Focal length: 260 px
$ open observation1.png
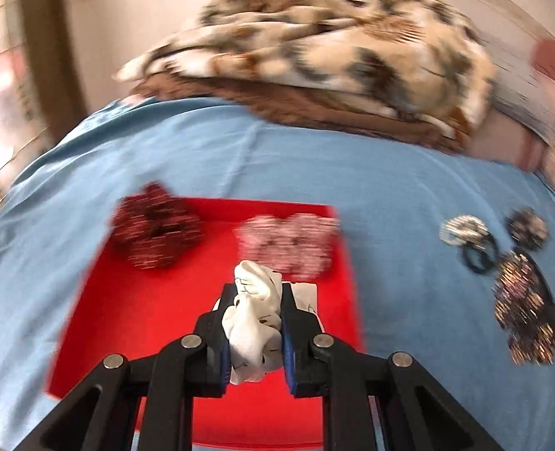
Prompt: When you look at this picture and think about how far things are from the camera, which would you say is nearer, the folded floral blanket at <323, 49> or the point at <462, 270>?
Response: point at <462, 270>

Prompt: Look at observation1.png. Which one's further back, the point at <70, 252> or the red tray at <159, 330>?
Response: point at <70, 252>

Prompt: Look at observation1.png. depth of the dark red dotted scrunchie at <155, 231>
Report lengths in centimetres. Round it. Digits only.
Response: 23

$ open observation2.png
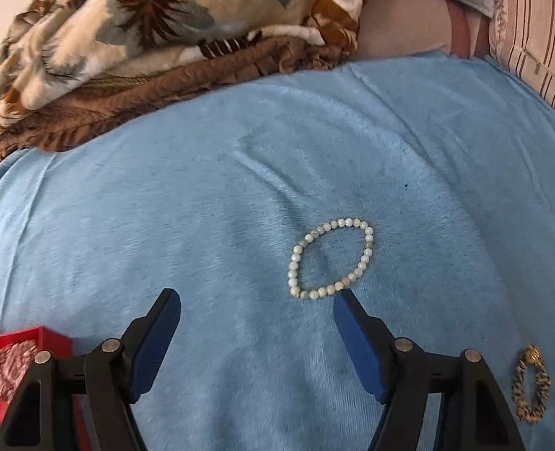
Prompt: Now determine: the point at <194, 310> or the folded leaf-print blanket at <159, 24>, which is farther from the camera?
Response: folded leaf-print blanket at <159, 24>

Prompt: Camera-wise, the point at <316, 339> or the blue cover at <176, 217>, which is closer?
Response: point at <316, 339>

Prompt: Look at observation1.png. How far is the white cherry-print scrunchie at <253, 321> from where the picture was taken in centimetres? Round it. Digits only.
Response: 8

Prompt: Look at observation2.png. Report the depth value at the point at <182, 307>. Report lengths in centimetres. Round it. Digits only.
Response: 16

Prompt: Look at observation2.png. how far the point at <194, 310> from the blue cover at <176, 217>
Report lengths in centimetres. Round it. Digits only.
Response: 8

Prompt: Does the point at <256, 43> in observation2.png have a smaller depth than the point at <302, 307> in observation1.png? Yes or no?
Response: no

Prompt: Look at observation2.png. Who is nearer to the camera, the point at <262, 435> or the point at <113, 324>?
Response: point at <262, 435>

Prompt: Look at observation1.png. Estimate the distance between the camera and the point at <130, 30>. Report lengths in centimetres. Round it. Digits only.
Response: 64

